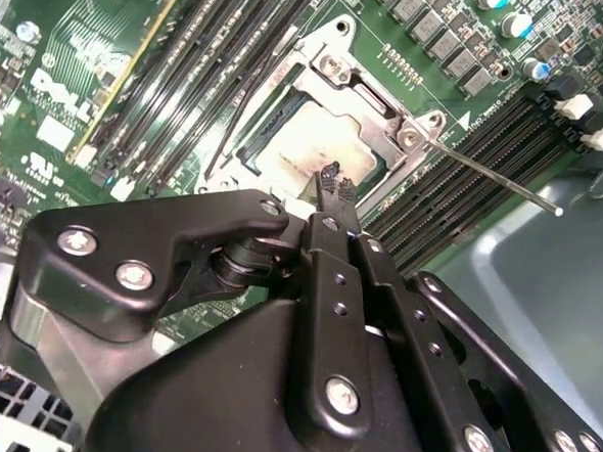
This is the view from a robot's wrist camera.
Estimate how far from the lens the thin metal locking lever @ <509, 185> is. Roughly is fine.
Close to 13 centimetres.
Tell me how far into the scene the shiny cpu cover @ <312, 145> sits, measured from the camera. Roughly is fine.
The shiny cpu cover @ <312, 145> sits about 17 centimetres away.
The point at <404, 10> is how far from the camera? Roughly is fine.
The camera is 15 centimetres from the point at <404, 10>.
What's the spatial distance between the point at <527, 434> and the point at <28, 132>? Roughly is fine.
I get 21 centimetres.
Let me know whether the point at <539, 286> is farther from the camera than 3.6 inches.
Yep.
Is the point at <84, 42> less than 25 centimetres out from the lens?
Yep.
